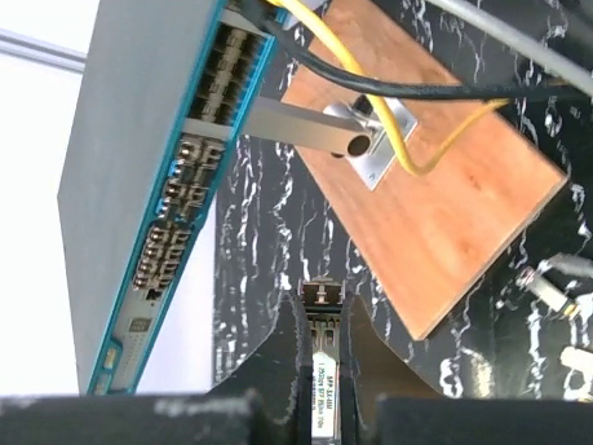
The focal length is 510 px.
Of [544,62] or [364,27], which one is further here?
[364,27]

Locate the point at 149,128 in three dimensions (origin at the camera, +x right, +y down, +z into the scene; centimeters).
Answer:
(-9.4, -6.0, 33.4)

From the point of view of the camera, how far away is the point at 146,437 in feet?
0.108

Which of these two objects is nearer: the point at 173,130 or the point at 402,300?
the point at 173,130

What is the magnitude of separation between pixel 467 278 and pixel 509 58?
0.218 m

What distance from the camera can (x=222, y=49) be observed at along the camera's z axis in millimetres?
280

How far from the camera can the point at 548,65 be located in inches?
7.39

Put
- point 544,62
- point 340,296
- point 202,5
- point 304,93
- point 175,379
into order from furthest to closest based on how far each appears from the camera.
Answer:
point 175,379 → point 304,93 → point 202,5 → point 544,62 → point 340,296

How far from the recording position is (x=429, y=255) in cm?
52.1

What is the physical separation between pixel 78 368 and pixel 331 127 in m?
0.326

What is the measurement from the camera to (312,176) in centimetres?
73.1

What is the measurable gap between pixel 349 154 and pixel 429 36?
166mm

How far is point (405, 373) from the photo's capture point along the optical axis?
86mm

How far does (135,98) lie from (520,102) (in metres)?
0.341

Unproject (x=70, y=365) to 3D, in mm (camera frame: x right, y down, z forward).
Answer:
(-368, 234, 844)

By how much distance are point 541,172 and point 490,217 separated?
0.205 feet

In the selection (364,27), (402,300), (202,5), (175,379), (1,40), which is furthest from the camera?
(175,379)

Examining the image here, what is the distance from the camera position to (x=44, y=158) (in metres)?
0.866

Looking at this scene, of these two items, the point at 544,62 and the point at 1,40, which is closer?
the point at 544,62

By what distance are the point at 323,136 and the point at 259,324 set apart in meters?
0.389

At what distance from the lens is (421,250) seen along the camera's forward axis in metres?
0.531

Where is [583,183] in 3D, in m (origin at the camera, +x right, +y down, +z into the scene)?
(0.242, -0.033, 0.409)

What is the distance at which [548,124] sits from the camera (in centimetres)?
44.0
